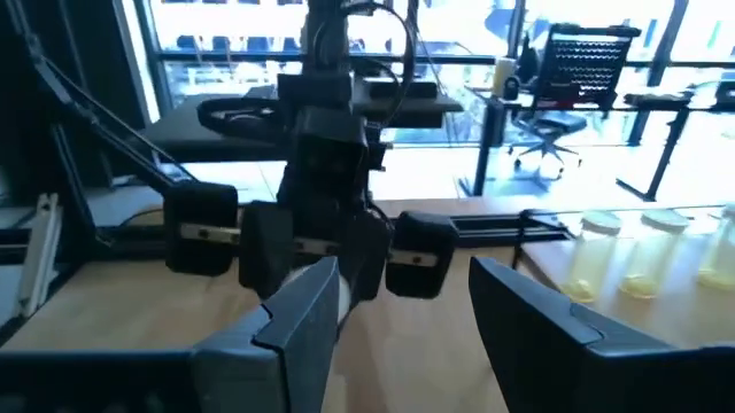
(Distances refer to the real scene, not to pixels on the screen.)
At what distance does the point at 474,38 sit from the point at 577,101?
1519 mm

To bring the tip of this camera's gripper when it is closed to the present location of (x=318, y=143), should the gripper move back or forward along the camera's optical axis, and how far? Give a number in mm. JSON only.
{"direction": "forward", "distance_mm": 117}

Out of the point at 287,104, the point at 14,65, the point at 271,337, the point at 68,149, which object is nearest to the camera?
the point at 271,337

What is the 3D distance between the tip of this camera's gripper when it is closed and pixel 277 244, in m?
0.13

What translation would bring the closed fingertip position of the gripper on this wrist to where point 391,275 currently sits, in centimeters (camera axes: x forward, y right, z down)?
(15.0, 0.1, 2.9)

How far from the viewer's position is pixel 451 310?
1.492ft

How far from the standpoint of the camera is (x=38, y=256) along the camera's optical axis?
448 millimetres

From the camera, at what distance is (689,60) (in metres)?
3.34

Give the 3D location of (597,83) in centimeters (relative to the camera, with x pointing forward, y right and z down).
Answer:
(206.3, 124.9, -69.9)

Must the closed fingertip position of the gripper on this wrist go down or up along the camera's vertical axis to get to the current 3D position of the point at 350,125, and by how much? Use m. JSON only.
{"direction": "up", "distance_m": 0.071}

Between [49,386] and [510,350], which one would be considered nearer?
[49,386]

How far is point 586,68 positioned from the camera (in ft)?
6.65

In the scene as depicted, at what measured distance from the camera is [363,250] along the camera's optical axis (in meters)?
0.23

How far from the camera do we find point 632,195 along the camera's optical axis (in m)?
2.70

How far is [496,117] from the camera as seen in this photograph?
7.851 ft

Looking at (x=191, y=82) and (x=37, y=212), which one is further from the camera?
(x=191, y=82)

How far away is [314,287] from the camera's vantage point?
82 mm

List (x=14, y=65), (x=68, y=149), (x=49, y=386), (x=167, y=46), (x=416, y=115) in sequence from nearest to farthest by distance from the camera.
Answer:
(x=49, y=386)
(x=14, y=65)
(x=68, y=149)
(x=416, y=115)
(x=167, y=46)

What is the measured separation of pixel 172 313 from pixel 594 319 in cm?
47.3

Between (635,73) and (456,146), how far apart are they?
1835 millimetres

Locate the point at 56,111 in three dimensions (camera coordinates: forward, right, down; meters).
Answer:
(0.428, -0.370, -0.112)

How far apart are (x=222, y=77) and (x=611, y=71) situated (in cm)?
286.8

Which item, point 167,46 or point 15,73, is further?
point 167,46

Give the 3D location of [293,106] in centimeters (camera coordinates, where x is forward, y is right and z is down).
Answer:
(27.7, -6.0, -7.6)

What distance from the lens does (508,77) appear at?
2.19 metres

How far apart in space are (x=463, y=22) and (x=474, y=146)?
3.552 ft

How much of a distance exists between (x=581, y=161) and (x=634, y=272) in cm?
339.4
